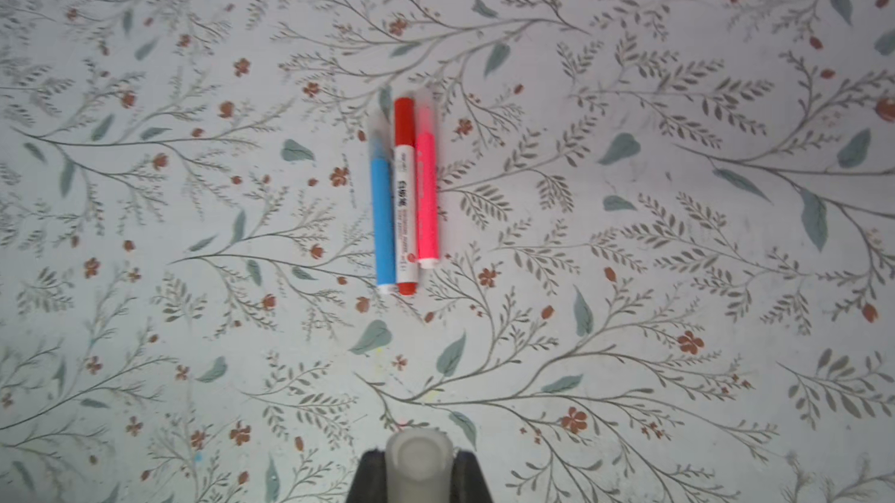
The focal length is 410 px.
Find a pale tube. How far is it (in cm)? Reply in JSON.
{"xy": [418, 456], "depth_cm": 8.5}
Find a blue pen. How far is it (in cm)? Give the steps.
Position in the image: (377, 124)
Edge pixels: (377, 110), (387, 294)
Size in pixels = √((387 - 377)² + (294 - 110)²) = 184 px
Actual size ≈ 14.3 cm
Depth = focal length × actual size / size in pixels = 410 × 14.3 / 184 = 31.9 cm
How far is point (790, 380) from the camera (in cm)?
25.5
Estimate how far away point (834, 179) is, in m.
0.272
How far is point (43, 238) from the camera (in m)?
0.371
